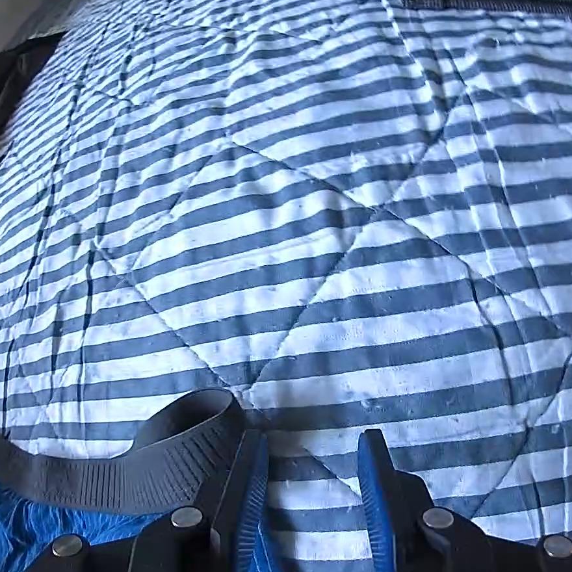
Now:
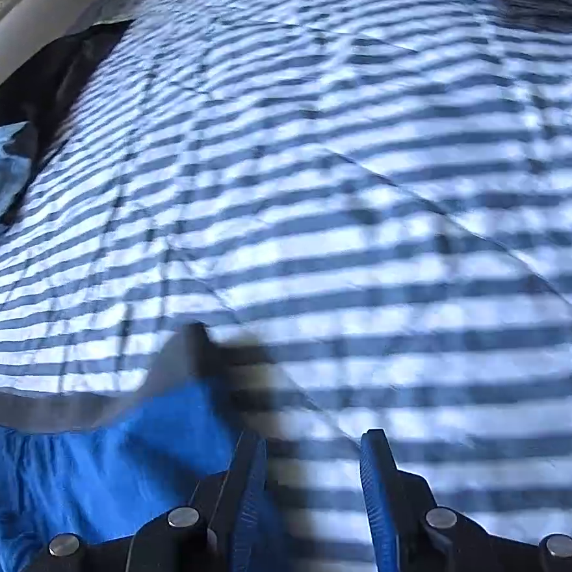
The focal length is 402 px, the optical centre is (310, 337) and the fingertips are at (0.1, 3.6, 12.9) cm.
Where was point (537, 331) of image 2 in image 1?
[432, 292]
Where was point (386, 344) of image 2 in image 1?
[287, 319]
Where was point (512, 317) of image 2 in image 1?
[406, 281]
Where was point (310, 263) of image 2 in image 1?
[214, 249]
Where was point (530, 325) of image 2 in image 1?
[424, 287]
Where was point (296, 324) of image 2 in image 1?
[203, 308]
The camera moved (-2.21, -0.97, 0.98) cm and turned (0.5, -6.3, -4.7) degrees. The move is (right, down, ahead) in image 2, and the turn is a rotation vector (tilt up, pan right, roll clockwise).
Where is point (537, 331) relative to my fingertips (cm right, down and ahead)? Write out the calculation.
In image 1: (432, 292)
Lens distortion: too large to triangulate
Estimated depth ~ 14.1 cm
Right of the camera ~ 9.0 cm
Down from the camera ~ -0.2 cm
From the fingertips = (right, down, depth) - fingertips = (9.0, -0.2, 14.1) - (0.1, 3.6, 12.9) = (8.9, -3.8, 1.2) cm
Is that point where the fingertips would close? no
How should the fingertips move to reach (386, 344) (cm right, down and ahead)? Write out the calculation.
In image 1: (287, 319)
Lens distortion: small
Without the rotation = (287, 319) rotated by (-0.5, 6.3, 4.7) degrees = (333, 323)
Disparity in x = 333 - 386 = -53 px
Pixels from centre = 333 - 310 = 23 px
Depth = (focal length * move right - pixels from centre * move ahead) / disparity = (402 * (-2.21) - 23 * 0.98) / (-53) = (-888.42 - 22.54) / (-53) = -910.96 / (-53) = 17.2 cm
Right of the camera = (x - centre x) * depth / focal length = (386 - 310) * 17.2 / 402 = 3.3 cm
Down from the camera = (y - centre y) * depth / focal length = (344 - 337) * 17.2 / 402 = 0.3 cm
From the fingertips = (right, down, depth) - fingertips = (3.3, 0.3, 17.2) - (0.1, 3.6, 12.9) = (3.2, -3.3, 4.3) cm
Is that point where the fingertips would close? no
